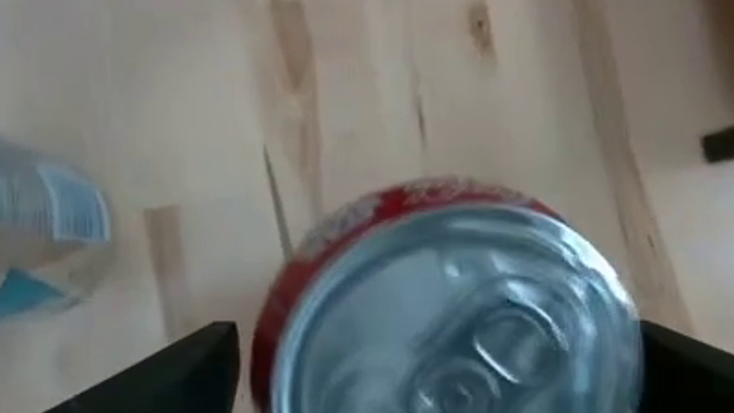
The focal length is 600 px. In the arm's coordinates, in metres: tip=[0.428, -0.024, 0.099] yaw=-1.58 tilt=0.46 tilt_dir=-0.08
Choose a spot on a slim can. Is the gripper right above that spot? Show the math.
Slim can: at (449, 364)
Going straight down, the gripper lands at: (444, 352)
Gap right in the image: about -0.002 m
Gap up in the image: about 0.000 m
Image right, in the arm's axes = (cos(yaw), sin(yaw)) = (cos(-1.58), sin(-1.58)) = (-0.009, -1.000)
Image up, in the arm's axes = (-sin(yaw), cos(yaw)) = (1.000, -0.009)
Move = gap right * image right + gap up * image up = -0.002 * (-0.009, -1.000) + 0.000 * (1.000, -0.009) = (0.000, 0.002) m
Goal = tip + move = (0.428, -0.024) + (0.000, 0.002) = (0.428, -0.022) m
Distance to move = sqrt(0.000^2 + 0.002^2) = 0.002 m
Lined up (within 0.02 m)? 0.002 < 0.02, so yes
